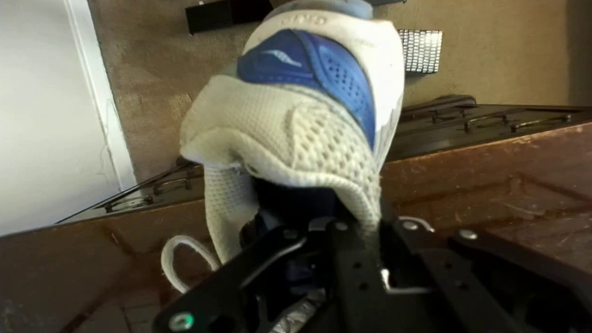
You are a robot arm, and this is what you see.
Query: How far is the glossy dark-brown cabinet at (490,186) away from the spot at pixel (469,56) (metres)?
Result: approx. 0.90 m
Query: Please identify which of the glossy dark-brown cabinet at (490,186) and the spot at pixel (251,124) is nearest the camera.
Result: the spot at pixel (251,124)
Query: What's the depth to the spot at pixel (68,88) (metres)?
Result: approx. 1.04 m
